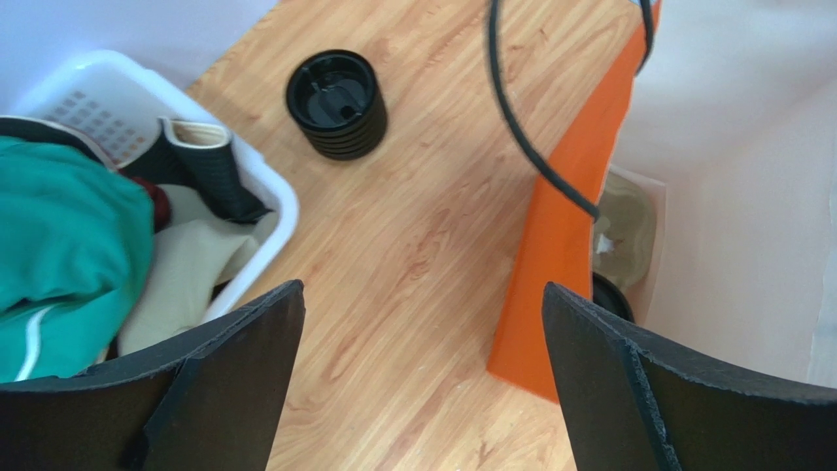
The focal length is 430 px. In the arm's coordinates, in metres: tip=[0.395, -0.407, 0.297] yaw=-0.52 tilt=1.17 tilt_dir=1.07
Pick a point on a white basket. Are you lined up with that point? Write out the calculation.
White basket: at (102, 95)
Spot straight below the gripper: (434, 340)
Error right in the picture ≈ -0.313 m
Error up in the picture ≈ 0.216 m
Picture right, in the arm's axes = (cos(yaw), sin(yaw)) = (cos(-0.52), sin(-0.52)) = (0.868, -0.497)
Picture up, in the arm's axes = (-sin(yaw), cos(yaw)) = (0.497, 0.868)
Move = error right × picture right + error up × picture up = -0.313 × (0.868, -0.497) + 0.216 × (0.497, 0.868) = (-0.164, 0.343) m
Goal = tip + move = (0.395, -0.407) + (-0.164, 0.343) = (0.231, -0.064) m
Length of the move = √((-0.164)² + 0.343²) = 0.380 m
Lined up (within 0.02 m)? 0.380 ≥ 0.02, so no
